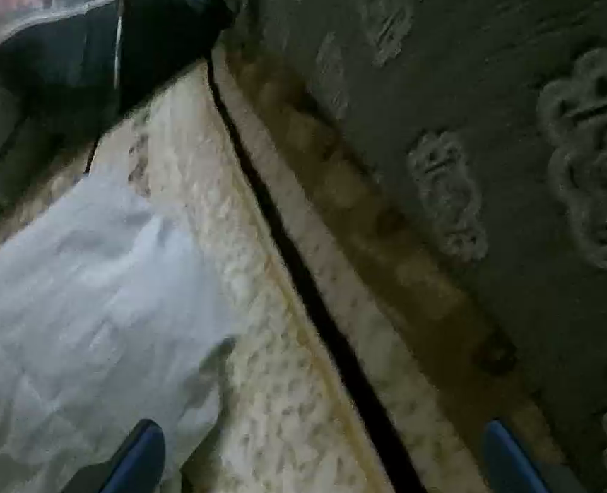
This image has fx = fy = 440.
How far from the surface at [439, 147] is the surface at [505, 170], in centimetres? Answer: 5.5 cm
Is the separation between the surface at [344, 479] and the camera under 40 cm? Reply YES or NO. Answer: YES
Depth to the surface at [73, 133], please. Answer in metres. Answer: 0.902 m
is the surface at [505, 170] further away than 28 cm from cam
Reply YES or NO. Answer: NO
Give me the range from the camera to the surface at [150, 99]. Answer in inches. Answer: 34.0 in
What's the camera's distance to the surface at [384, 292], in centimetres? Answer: 28.3 cm
